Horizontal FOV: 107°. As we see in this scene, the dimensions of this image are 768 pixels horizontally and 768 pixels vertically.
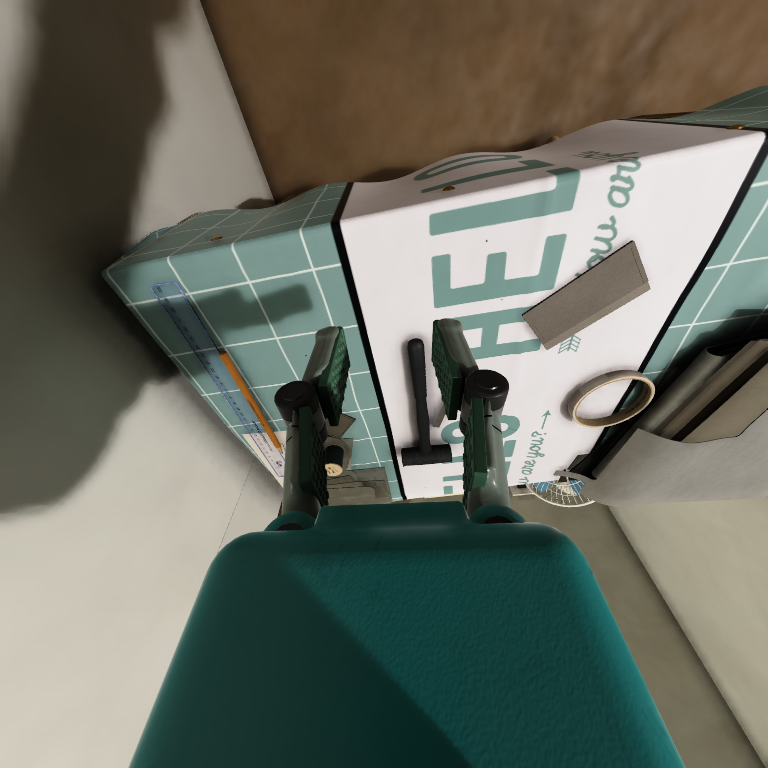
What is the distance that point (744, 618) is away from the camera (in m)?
0.610

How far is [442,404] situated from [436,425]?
37mm

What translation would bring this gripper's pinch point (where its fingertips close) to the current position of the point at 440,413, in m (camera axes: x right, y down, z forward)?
(0.066, 0.047, 0.209)

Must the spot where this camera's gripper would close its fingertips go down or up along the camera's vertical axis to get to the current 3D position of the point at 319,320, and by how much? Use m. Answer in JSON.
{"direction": "up", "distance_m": 0.048}

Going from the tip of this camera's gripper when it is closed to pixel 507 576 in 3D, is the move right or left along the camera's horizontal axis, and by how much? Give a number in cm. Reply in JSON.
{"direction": "right", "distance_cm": 1.7}

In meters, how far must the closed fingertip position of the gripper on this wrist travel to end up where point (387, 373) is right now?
0.176

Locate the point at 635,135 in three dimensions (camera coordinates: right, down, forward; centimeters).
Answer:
(21.2, -20.9, 24.0)

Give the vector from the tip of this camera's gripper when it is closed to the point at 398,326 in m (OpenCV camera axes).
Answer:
(0.011, -0.043, 0.137)

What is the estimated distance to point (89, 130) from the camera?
0.887ft

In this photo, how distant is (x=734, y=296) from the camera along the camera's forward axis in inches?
9.99

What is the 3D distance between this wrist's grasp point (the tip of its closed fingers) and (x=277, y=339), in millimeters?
186

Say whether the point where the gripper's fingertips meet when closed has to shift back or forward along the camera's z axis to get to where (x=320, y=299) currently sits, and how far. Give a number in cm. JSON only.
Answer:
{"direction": "forward", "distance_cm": 11.9}

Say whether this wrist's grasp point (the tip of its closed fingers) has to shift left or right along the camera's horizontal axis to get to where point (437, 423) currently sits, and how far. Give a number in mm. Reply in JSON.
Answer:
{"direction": "right", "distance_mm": 64}

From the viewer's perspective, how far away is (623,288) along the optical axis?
0.804 ft

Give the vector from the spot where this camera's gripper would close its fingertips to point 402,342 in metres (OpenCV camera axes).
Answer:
(0.016, -0.030, 0.149)

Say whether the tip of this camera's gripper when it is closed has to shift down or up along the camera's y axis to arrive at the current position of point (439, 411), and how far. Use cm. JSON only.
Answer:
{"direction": "down", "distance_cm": 4.5}

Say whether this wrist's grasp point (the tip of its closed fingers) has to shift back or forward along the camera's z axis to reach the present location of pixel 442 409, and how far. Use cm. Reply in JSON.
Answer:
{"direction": "forward", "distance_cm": 20.5}

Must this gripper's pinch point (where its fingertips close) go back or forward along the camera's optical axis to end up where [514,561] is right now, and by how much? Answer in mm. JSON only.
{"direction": "back", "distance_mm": 88}
